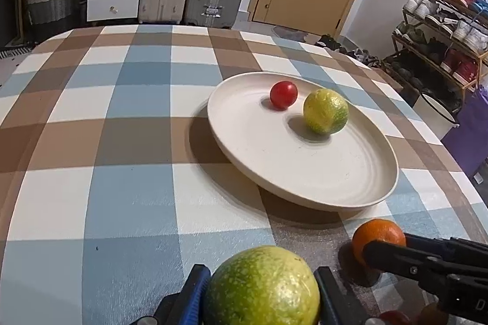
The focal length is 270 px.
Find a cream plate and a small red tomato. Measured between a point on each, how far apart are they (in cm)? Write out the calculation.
Cream plate: pixel (357, 181), depth ≈ 25.2 cm
Small red tomato: pixel (283, 94), depth ≈ 27.5 cm
Difference in the image plane ≈ 11.8 cm
Depth difference = 27.5 − 25.2 = 2.3 cm
Distance = √(difference in the image plane² + depth difference²) = √(11.8² + 2.3²) = 12.0 cm
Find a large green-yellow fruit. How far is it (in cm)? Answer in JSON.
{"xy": [262, 307], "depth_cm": 8.7}
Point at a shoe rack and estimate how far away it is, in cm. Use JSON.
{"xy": [450, 40], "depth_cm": 105.6}
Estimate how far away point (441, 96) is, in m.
1.266
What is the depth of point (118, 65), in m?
0.282
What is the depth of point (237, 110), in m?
0.265
